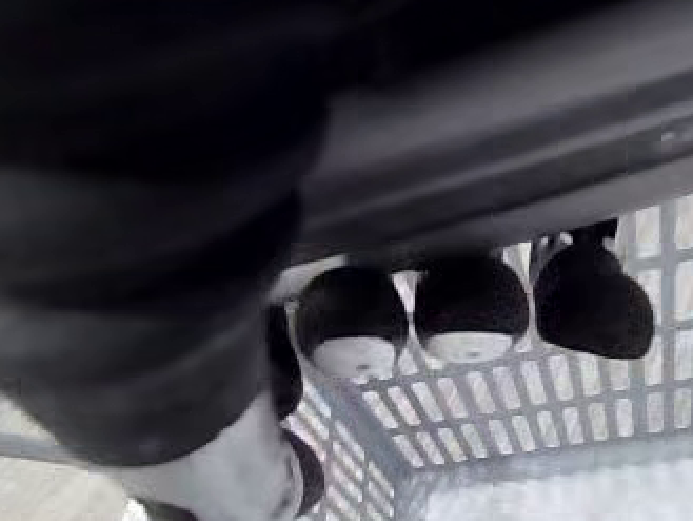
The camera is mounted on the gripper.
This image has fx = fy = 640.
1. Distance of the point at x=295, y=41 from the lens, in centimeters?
6 cm
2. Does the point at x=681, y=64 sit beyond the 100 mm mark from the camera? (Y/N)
N
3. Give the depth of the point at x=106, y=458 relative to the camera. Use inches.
3 in
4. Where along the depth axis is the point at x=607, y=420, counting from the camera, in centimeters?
32 cm
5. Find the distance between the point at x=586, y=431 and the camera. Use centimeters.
33 cm
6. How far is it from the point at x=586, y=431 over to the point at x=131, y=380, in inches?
13 in
